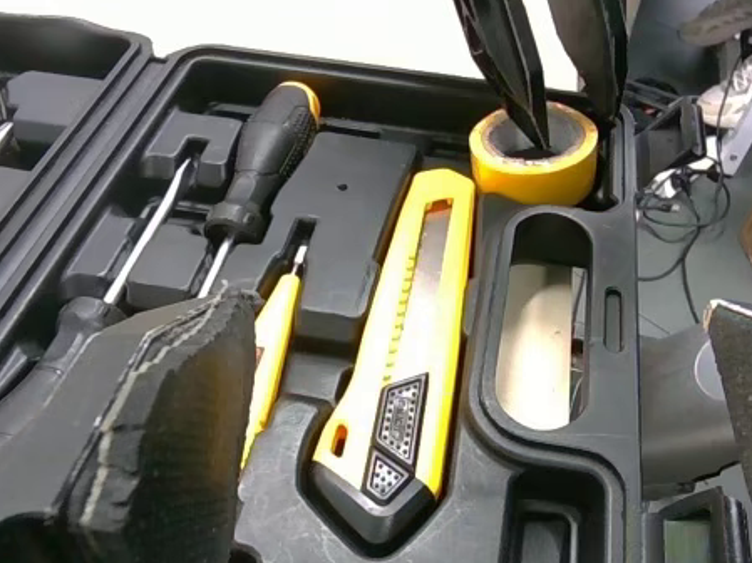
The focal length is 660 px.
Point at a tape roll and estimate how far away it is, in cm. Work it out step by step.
Pixel: (515, 171)
Edge pixels: (470, 149), (594, 156)
Span in pixels = sqrt((594 - 470)^2 + (156 - 149)^2) = 124 px
Actual span: about 4.5 cm
Distance = focal length * actual span / span in pixels = 660 * 4.5 / 124 = 24.0 cm
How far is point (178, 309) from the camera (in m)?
0.085
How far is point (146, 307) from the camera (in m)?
0.215
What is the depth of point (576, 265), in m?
0.242
